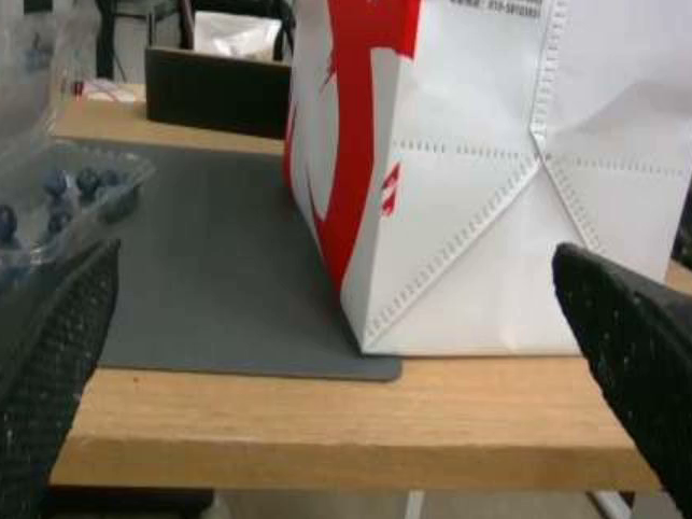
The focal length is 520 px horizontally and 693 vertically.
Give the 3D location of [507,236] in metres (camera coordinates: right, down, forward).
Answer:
(0.091, -0.010, 0.309)

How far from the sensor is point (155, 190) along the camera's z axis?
48.3 cm

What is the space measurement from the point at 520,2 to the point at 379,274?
128mm

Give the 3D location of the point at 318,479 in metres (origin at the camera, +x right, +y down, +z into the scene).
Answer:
(-0.014, 0.078, 0.250)

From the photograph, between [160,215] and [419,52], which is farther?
[160,215]

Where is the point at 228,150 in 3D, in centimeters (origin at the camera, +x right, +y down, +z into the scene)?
(-14.8, -10.2, 63.6)

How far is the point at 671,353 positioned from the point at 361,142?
8.92 inches

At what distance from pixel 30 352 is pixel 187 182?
458 mm

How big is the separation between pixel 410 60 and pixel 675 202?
183 millimetres

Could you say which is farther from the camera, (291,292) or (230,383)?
(291,292)

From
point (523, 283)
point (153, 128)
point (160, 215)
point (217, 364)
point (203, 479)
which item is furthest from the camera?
point (153, 128)

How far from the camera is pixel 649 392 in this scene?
0.313 feet

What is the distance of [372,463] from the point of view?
0.252 m

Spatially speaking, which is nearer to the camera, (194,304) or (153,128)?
(194,304)

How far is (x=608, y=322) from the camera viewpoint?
0.105 meters

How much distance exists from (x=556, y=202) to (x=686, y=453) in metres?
0.241

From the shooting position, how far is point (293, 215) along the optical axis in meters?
0.477

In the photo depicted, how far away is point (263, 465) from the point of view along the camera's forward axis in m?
0.242

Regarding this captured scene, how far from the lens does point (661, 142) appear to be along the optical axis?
316 mm

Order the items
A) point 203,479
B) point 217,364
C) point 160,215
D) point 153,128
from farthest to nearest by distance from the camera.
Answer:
point 153,128 → point 160,215 → point 217,364 → point 203,479

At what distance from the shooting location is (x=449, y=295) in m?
0.308

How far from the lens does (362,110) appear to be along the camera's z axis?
0.980 feet

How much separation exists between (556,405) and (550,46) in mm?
145
